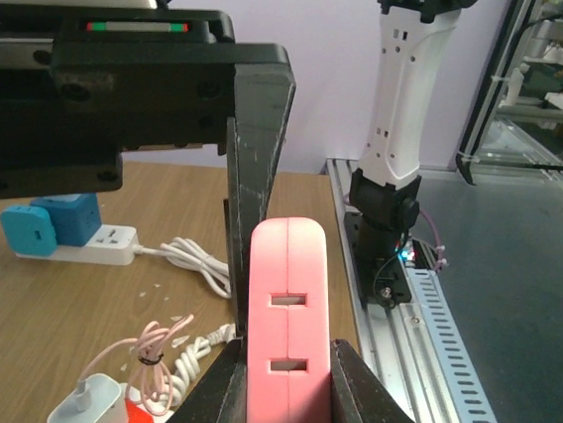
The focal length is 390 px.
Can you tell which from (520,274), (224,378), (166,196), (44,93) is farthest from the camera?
(166,196)

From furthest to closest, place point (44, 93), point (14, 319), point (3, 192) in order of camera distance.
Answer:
1. point (14, 319)
2. point (3, 192)
3. point (44, 93)

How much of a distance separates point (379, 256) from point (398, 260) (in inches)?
1.48

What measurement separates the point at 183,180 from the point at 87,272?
0.27 metres

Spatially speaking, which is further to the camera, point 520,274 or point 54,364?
point 520,274

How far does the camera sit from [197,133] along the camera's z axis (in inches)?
5.81

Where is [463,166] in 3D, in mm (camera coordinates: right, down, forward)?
(388, -96, 825)

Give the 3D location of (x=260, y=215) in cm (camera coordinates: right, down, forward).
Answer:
(-0.6, 0.1, 11.3)

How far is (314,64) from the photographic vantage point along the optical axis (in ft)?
2.38

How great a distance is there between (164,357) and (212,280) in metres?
0.11

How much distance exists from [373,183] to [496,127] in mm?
818

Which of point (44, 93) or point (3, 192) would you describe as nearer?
point (44, 93)

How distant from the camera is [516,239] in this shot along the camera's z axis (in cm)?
66.2

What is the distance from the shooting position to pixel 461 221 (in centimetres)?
69.5

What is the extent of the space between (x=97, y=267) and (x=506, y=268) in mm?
605

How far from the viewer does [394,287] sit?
0.53 metres

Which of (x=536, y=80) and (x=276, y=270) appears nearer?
(x=276, y=270)

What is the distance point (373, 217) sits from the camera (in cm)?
52.2

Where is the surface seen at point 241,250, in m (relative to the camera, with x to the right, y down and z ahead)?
(-0.011, 0.011, 0.111)

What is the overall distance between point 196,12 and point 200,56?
2.0cm

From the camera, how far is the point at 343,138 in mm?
813

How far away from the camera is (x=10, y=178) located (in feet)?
0.47

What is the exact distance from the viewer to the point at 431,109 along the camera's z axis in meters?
0.78
